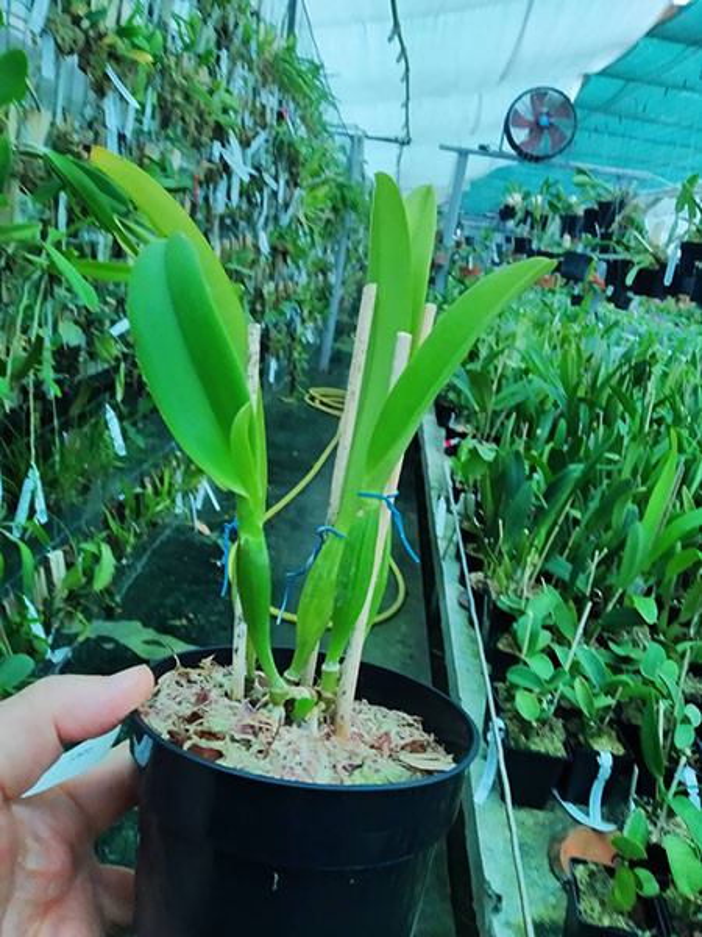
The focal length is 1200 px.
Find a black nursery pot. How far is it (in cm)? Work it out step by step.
Location: (289, 833)
Endpoints: (139, 864), (457, 798)
Apparent size = √((457 - 139)² + (864 - 798)²) = 325 px
Actual size ≈ 10.5 cm
Depth = focal length × actual size / apparent size = 1200 × 10.5 / 325 = 38.8 cm
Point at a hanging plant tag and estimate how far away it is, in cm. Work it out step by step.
Location: (75, 762)
Endpoints: (22, 795), (119, 731)
Apparent size = √((119 - 22)² + (795 - 731)²) = 116 px
Actual size ≈ 4.0 cm
Depth = focal length × actual size / apparent size = 1200 × 4.0 / 116 = 41.4 cm
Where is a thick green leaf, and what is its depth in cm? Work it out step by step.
Location: (381, 331)
Endpoints: (343, 528), (390, 178)
Apparent size = √((390 - 343)² + (528 - 178)²) = 353 px
Actual size ≈ 12.7 cm
Depth = focal length × actual size / apparent size = 1200 × 12.7 / 353 = 43.2 cm
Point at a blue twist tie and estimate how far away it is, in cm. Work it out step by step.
Location: (304, 567)
Endpoints: (276, 623), (331, 527)
Apparent size = √((331 - 276)² + (623 - 527)²) = 111 px
Actual size ≈ 4.2 cm
Depth = focal length × actual size / apparent size = 1200 × 4.2 / 111 = 45.4 cm
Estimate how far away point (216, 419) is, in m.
0.406
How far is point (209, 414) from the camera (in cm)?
40.5
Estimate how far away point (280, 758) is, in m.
0.410
